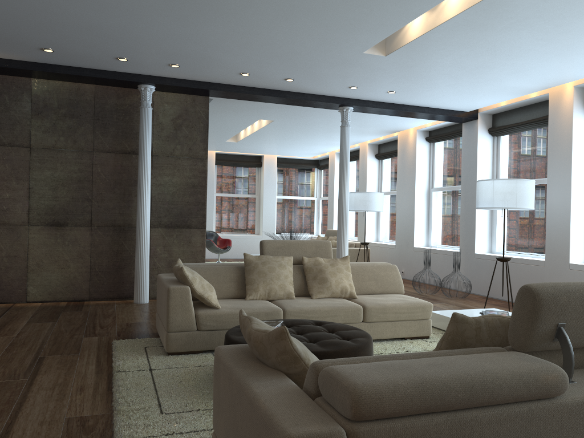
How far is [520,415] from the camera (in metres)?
1.60

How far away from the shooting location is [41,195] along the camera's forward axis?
21.5ft

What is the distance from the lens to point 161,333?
4.47m

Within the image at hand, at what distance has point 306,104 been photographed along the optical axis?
7.57 m

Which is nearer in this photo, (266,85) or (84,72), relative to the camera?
(84,72)

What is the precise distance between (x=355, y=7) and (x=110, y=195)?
13.7ft

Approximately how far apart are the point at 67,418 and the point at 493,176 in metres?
7.49

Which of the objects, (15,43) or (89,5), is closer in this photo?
(89,5)

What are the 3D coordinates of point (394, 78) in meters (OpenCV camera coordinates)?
(1.32, -1.80, 6.49)

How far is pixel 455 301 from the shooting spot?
24.5 feet

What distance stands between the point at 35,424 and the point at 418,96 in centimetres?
634

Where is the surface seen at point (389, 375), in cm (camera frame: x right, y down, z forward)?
(29, 47, 152)

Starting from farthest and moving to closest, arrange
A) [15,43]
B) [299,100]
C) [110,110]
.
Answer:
[299,100]
[110,110]
[15,43]

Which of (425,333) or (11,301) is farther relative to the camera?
(11,301)

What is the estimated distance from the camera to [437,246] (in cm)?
980

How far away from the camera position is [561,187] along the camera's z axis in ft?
22.2

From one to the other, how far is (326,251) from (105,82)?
3.74 meters

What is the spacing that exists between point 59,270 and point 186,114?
8.90ft

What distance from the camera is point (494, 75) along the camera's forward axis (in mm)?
6236

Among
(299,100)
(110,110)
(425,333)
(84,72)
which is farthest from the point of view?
(299,100)

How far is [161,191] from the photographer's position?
278 inches

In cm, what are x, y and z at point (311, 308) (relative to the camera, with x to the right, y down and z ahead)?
(17, 80, 456)

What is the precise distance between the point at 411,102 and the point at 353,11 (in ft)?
11.7
